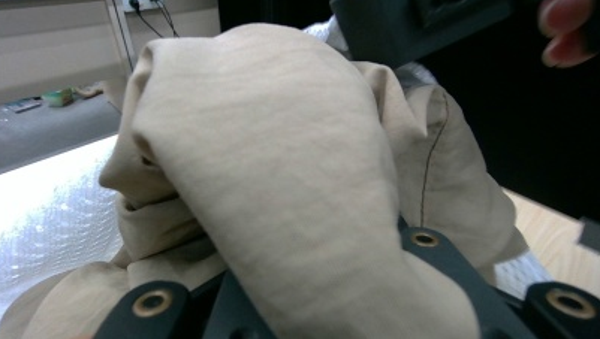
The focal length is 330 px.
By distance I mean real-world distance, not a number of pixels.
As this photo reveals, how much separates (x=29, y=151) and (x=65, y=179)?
4.596 feet

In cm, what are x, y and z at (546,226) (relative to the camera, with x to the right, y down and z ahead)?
(27.5, 6.3, 36.1)

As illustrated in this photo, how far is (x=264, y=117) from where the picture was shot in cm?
6.3

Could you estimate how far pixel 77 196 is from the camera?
0.363 meters

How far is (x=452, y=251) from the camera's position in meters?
0.075

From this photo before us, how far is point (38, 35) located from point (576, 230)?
1.505 metres

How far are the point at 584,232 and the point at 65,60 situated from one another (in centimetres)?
150.7

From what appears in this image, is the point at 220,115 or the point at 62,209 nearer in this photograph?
the point at 220,115

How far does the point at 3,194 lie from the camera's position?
36.0cm

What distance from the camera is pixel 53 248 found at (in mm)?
302

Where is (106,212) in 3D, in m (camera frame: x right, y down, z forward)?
(-0.207, 0.046, 0.343)

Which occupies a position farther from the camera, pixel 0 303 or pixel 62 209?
pixel 62 209

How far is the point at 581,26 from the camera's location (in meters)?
0.093

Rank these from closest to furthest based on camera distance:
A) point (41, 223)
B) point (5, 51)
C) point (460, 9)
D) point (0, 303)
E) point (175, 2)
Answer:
point (460, 9) < point (0, 303) < point (41, 223) < point (5, 51) < point (175, 2)

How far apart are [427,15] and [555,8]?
0.036m

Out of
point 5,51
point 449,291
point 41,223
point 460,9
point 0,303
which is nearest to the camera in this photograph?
point 449,291

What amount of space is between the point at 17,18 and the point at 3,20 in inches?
1.37

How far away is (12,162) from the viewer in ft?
4.471

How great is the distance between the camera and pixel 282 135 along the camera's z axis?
62mm

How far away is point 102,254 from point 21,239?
0.086 m

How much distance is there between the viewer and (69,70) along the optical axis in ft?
3.913

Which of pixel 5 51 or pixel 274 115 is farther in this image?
pixel 5 51

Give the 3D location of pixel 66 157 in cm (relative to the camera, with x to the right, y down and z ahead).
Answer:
(-31.1, -1.6, 42.5)
